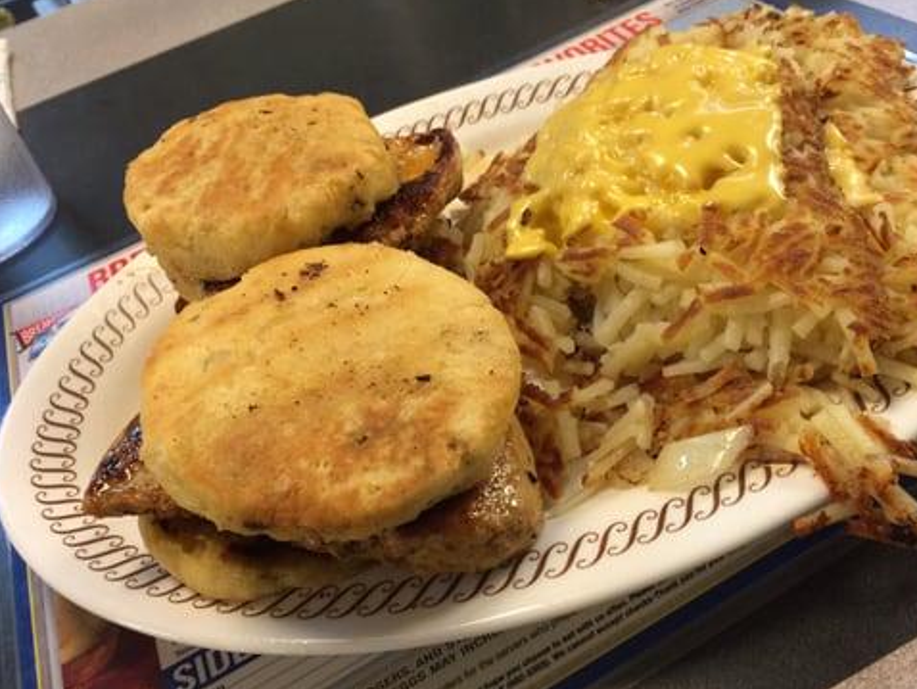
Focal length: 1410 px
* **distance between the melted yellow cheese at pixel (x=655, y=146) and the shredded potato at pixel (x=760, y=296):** 2.2 inches.
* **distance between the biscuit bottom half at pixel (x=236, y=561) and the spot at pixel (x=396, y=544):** 1.8 inches.
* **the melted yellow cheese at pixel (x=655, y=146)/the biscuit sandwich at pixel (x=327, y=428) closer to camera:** The biscuit sandwich.
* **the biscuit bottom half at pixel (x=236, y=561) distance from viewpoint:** 14.1 inches.
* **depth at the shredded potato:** 15.1 inches.
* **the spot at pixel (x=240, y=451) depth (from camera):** 13.2 inches.
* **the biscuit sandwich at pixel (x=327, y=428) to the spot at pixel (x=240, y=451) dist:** 0.8 inches.
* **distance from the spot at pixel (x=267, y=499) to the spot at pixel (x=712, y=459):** 4.5 inches.
